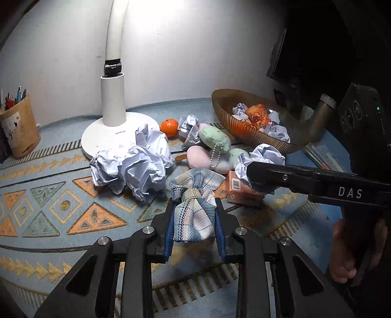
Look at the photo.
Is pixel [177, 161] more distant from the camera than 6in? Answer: yep
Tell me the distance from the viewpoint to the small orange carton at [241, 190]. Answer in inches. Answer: around 7.9in
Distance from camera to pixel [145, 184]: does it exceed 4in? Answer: yep
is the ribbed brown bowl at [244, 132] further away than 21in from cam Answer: nope
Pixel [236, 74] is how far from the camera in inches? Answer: around 14.8in
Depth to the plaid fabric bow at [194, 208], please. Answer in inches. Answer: around 4.3in
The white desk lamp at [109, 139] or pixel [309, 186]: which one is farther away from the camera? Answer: the white desk lamp at [109, 139]
